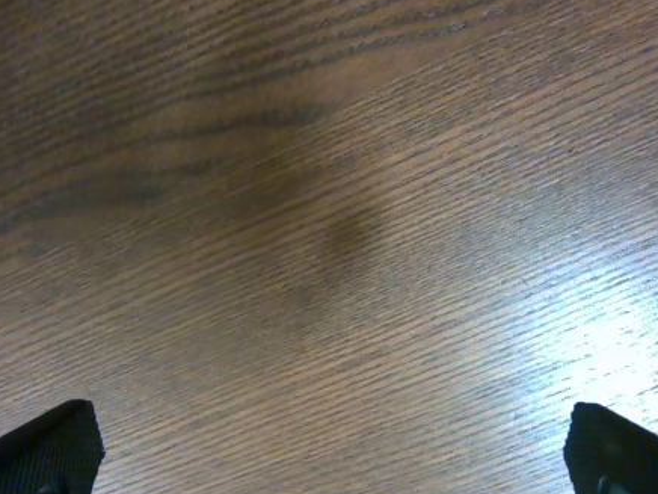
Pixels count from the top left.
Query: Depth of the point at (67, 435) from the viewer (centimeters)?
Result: about 8.4 cm
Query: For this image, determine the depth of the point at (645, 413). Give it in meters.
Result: about 0.156 m
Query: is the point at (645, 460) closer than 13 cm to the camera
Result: yes
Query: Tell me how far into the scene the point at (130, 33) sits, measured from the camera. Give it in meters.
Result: about 0.139 m
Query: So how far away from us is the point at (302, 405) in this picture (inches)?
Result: about 6.3 in
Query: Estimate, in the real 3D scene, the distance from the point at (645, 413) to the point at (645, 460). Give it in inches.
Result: about 4.0 in
